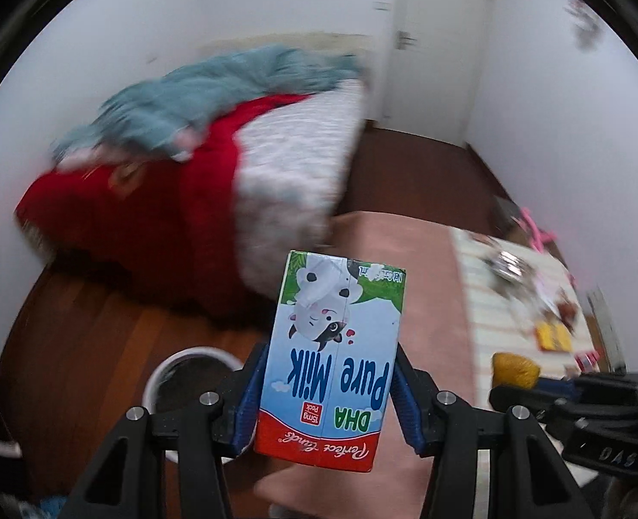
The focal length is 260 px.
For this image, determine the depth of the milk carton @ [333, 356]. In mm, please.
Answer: 90 millimetres.
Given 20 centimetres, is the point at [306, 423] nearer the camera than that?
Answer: Yes.
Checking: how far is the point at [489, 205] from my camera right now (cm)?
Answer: 148.6 centimetres.
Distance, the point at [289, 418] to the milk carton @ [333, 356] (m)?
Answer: 0.029 metres.
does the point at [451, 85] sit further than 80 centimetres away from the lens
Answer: Yes.
